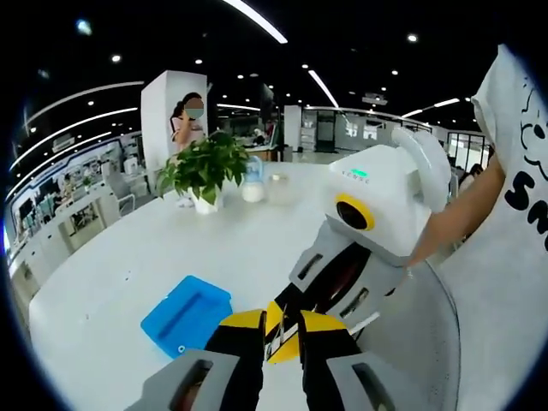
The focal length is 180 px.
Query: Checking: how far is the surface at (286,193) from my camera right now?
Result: 76.6 cm.
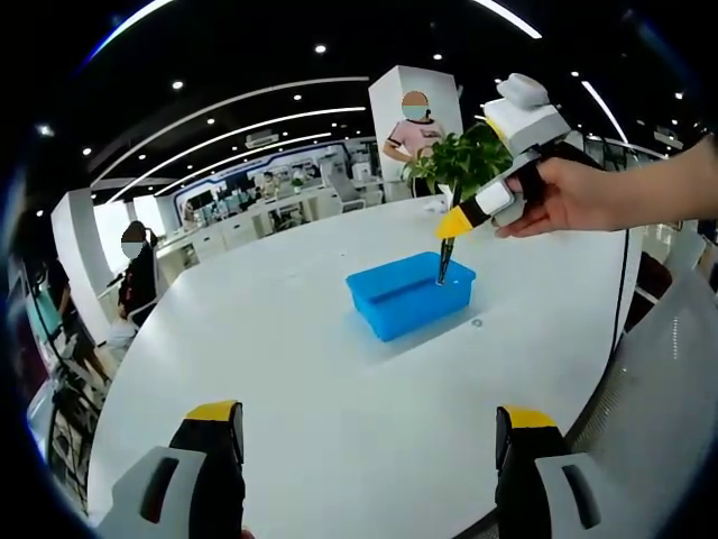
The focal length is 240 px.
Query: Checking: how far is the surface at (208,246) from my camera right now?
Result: 208.1 cm.
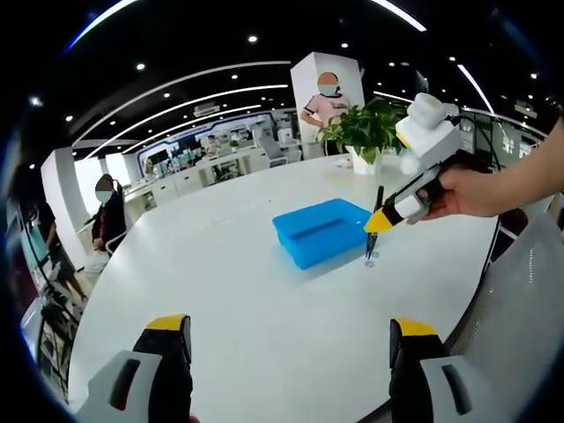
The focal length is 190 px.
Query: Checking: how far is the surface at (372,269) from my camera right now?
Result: 28.4 cm.
